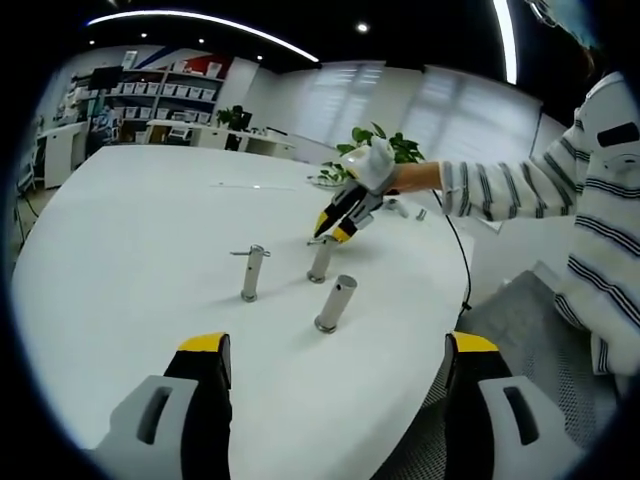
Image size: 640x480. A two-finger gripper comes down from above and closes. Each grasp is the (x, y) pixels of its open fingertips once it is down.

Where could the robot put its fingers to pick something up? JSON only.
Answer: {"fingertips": [[317, 294], [354, 313]]}

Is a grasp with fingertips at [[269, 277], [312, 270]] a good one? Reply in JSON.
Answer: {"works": false, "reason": "finger_hits_object"}

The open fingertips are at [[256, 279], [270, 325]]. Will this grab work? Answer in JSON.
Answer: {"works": false, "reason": "finger_hits_object"}

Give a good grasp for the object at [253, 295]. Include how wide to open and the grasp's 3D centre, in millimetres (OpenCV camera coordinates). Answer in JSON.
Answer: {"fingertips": [[228, 272], [281, 275]], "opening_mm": 57, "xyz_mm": [-79, 30, 201]}

